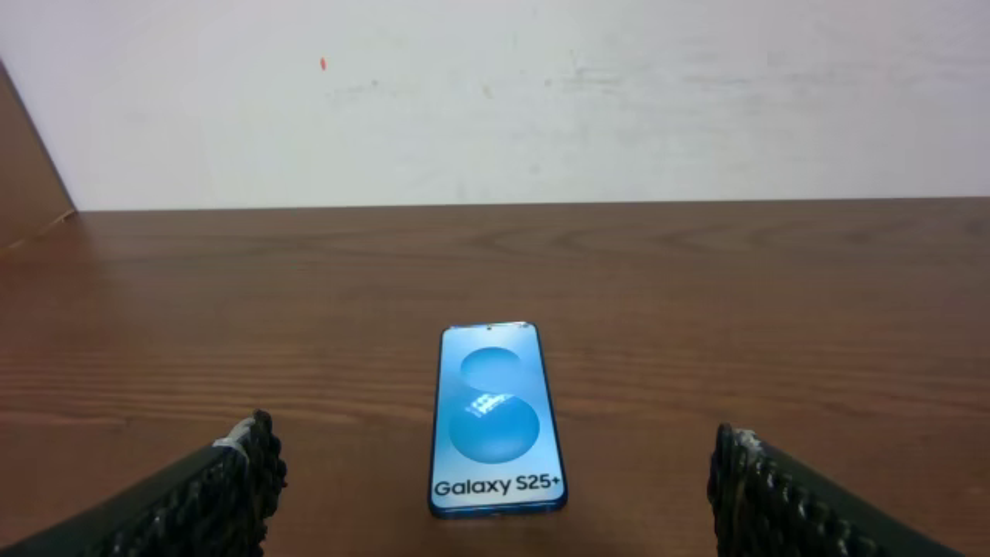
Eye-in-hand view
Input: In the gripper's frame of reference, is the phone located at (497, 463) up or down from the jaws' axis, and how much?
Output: 146 millimetres down
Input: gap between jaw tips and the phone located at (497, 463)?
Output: 201 millimetres
